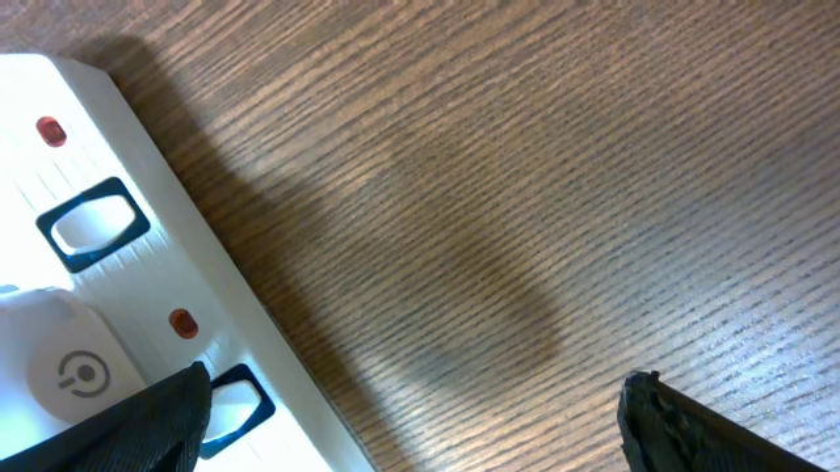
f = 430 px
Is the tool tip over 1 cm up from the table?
Yep.

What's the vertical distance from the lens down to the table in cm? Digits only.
11.3

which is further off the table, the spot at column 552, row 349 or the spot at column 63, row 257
spot at column 63, row 257

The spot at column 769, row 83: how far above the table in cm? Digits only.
0.0

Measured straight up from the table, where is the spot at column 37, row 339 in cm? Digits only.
4.8

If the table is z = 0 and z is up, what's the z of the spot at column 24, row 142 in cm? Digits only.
2.3

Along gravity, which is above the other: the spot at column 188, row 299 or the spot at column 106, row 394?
spot at column 106, row 394

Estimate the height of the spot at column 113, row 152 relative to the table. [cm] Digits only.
1.9

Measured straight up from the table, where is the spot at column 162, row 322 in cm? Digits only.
2.2

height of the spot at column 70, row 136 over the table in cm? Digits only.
2.1

